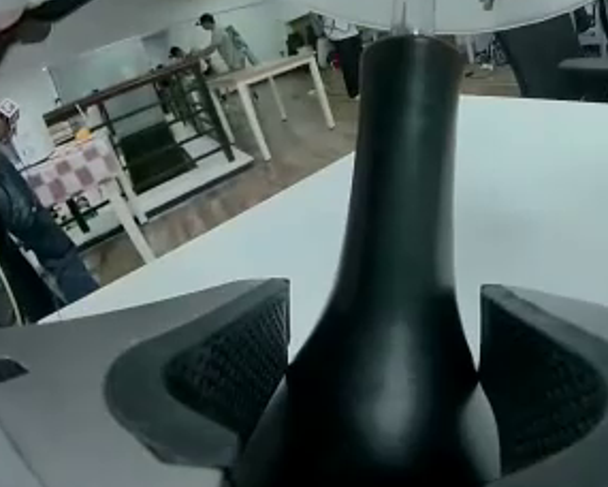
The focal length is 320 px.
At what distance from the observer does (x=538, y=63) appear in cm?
66.7

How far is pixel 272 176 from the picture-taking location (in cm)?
247.4

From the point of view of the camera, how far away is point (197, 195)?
2662mm

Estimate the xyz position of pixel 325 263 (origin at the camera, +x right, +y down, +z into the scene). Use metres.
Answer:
(0.016, 0.016, 0.255)

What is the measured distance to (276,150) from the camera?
115.51 inches

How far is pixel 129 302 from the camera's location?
29.5 centimetres

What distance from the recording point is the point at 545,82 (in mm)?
681

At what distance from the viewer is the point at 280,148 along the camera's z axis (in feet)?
9.685

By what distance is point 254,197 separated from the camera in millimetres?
2259

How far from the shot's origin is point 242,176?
8.847 ft
